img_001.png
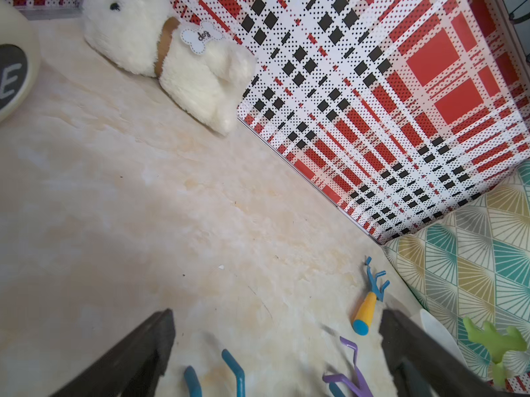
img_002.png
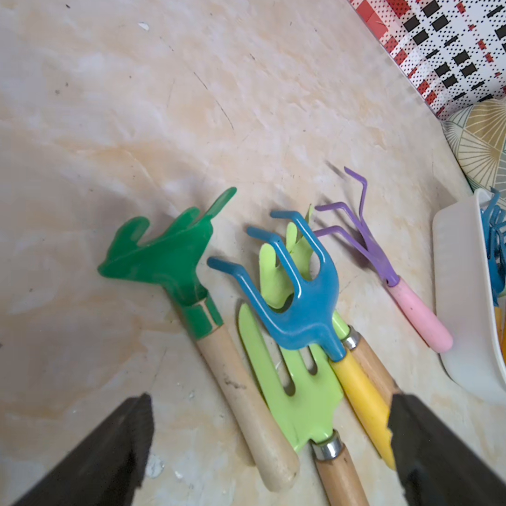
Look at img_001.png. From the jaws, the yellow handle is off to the right as seen in the photo.
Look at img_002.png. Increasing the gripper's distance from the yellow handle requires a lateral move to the left.
